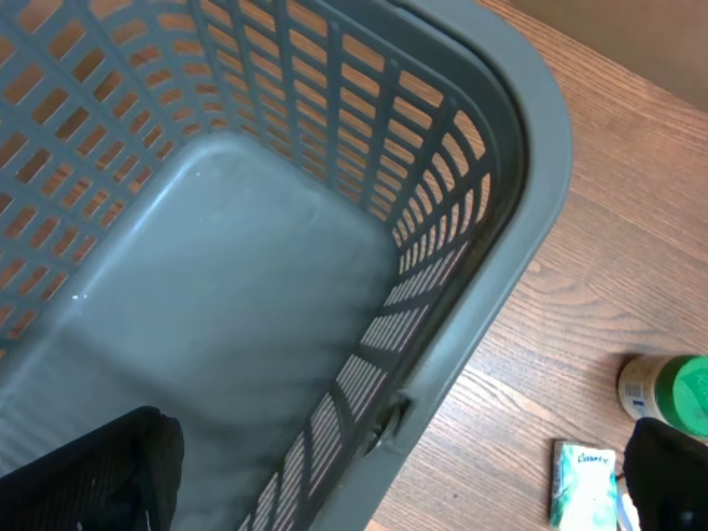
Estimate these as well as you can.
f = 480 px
Wrist camera up/down from the gripper's centerline toward the small teal packet ... Down
the grey basket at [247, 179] lateral displacement from the fingertips ... Left 138 millimetres
L/R offset from the fingertips to the green-lidded jar ... Right 230 millimetres
the small teal packet forward separation from the fingertips along the tool axis ... 228 millimetres
left/right shift for the small teal packet ... Right 164 millimetres
